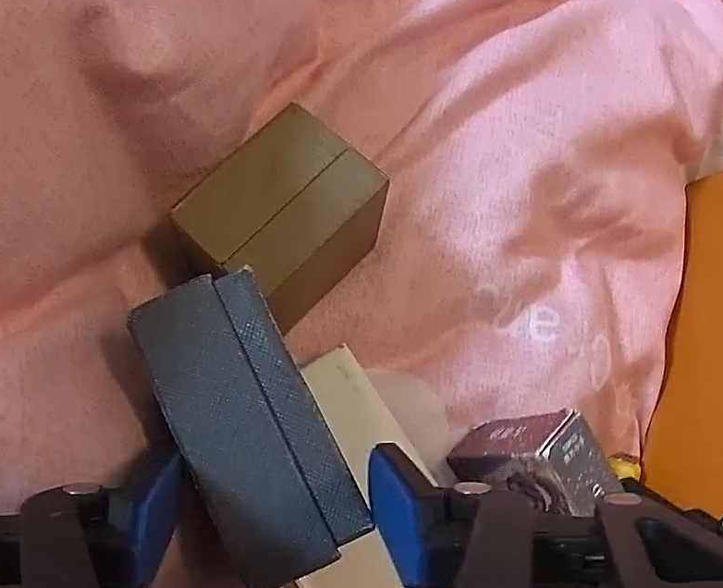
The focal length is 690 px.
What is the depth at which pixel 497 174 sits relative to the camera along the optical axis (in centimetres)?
27.8

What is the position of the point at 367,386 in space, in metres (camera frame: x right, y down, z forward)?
(0.002, 0.032, 0.237)

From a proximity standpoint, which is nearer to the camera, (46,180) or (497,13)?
(46,180)

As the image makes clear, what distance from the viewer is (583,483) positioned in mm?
213

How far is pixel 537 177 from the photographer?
283 mm

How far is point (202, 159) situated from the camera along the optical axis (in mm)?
216

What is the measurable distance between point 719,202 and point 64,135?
34.0cm

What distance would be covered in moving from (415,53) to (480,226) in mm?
78

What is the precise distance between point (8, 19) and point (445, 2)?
0.652 feet

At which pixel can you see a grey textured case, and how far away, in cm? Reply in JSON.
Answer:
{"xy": [248, 419], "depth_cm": 14.5}

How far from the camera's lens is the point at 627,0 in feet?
1.105

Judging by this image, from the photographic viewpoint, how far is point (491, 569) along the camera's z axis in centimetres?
8.1

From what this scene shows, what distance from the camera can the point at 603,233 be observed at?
0.315 metres

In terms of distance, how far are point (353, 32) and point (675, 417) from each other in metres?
0.245

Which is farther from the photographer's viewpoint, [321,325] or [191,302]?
[321,325]

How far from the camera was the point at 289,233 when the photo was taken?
20.9cm

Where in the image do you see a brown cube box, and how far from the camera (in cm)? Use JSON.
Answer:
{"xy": [285, 206], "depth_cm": 21.2}

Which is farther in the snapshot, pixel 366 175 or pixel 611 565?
pixel 366 175

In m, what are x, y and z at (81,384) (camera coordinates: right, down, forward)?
(-0.066, 0.022, 0.155)
